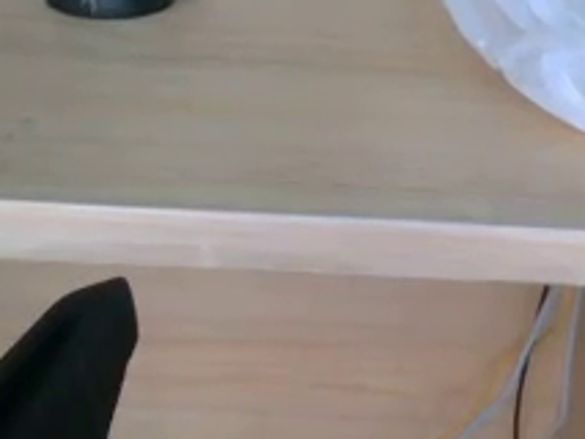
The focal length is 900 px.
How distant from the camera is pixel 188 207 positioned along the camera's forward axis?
0.773ft

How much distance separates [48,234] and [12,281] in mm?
539

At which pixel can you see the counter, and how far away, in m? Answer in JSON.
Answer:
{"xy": [92, 135], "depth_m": 0.269}

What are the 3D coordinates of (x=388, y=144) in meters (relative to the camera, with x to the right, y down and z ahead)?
(0.028, -0.022, 0.265)

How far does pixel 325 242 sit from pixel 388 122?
6.0cm

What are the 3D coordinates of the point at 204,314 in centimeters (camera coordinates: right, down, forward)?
(-7.3, 8.1, 76.6)

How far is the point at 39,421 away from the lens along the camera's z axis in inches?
3.81

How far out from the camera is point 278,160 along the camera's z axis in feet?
0.84

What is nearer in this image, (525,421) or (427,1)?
(427,1)

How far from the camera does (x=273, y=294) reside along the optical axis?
2.461 feet

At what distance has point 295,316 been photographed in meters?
0.75

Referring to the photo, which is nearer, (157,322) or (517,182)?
(517,182)

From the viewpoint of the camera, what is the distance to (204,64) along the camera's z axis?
311mm

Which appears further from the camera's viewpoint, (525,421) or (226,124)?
(525,421)

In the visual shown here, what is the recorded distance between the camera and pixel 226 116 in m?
0.28

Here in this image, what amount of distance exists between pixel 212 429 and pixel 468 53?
58.9 cm

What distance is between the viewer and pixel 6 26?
340mm

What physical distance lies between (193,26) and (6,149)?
4.15 inches
